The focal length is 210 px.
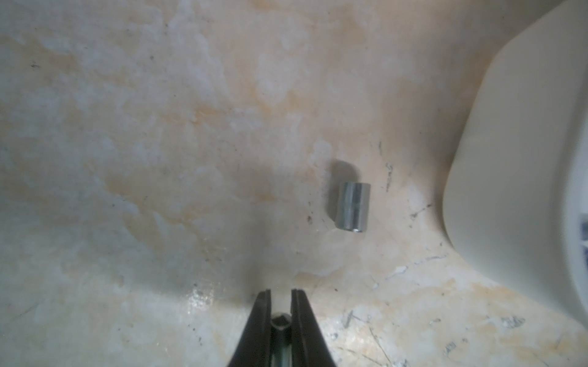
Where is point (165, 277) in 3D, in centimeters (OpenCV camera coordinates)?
(-7.0, 5.1, 12.0)

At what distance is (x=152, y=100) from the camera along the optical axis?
0.122 meters

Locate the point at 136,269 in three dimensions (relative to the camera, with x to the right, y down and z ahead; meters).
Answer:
(-0.087, 0.046, 0.120)

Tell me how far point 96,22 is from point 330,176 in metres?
0.164

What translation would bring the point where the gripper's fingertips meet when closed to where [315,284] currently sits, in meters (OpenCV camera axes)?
(0.018, 0.007, 0.029)

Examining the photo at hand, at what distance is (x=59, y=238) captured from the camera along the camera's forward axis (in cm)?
11.8

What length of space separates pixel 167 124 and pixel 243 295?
106 millimetres

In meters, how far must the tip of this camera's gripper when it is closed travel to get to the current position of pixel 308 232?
0.040

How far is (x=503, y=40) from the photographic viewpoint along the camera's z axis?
0.133 m

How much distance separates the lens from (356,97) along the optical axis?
5.02 inches

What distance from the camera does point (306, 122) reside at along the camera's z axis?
12.6 cm

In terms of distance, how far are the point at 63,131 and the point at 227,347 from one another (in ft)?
0.501

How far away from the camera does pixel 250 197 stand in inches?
4.86

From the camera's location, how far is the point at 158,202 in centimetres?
12.1

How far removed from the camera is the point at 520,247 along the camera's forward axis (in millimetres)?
76

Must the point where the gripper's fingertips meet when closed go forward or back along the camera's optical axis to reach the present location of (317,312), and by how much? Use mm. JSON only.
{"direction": "forward", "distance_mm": 29}

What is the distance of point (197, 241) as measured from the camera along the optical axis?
121 millimetres

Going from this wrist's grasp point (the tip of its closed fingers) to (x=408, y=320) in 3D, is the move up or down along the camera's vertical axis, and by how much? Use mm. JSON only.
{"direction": "down", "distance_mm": 28}

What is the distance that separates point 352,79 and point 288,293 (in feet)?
0.423

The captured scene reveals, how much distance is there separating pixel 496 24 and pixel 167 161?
0.731 feet

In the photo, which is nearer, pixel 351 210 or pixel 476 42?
pixel 351 210

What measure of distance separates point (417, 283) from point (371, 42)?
0.144 m

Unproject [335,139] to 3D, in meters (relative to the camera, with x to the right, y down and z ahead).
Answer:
(0.030, -0.026, 0.126)
